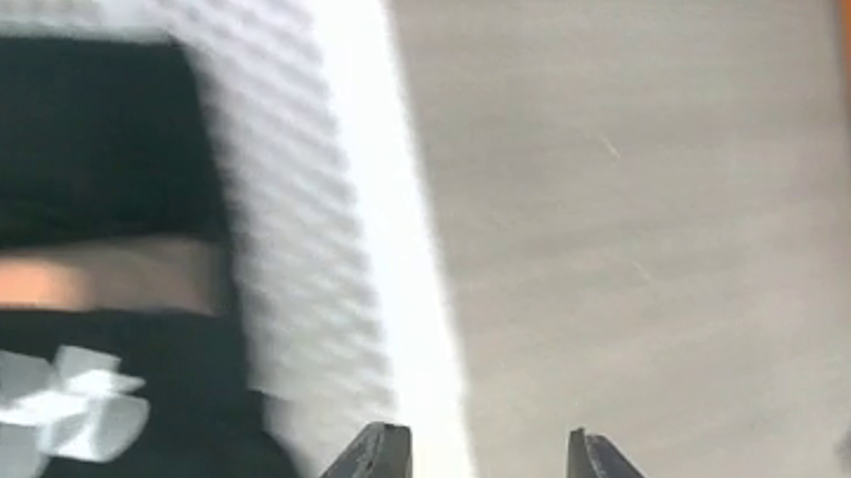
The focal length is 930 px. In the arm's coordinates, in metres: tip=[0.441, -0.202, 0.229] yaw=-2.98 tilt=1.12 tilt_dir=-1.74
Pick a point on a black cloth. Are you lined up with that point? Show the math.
Black cloth: at (194, 472)
Going straight down, the gripper lands at: (245, 453)
Offset right in the picture ≈ -0.014 m
Offset up in the picture ≈ -0.005 m
Picture right, in the arm's axes = (cos(yaw), sin(yaw)) = (cos(-2.98), sin(-2.98)) = (-0.987, -0.161)
Picture up, in the arm's axes = (-sin(yaw), cos(yaw)) = (0.161, -0.987)
Move = offset right * picture right + offset up * picture up = -0.014 * (-0.987, -0.161) + (-0.005) * (0.161, -0.987) = (0.013, 0.007) m
New position = tip + move = (0.441, -0.202) + (0.013, 0.007) = (0.454, -0.195) m
Length of the move = sqrt(0.013^2 + 0.007^2) = 0.015 m
Lined up (within 0.02 m)? 0.015 < 0.02, so yes
